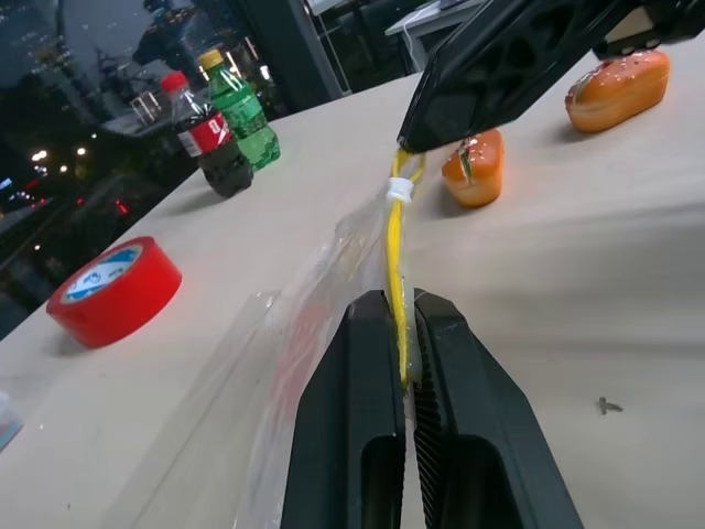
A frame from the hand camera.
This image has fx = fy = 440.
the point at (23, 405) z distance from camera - 13.7 inches
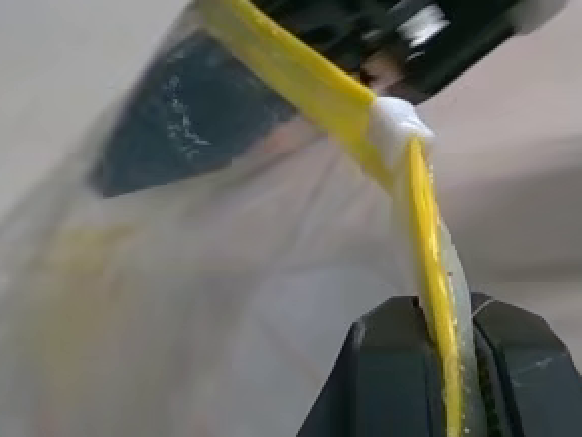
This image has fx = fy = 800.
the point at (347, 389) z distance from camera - 3.0 inches
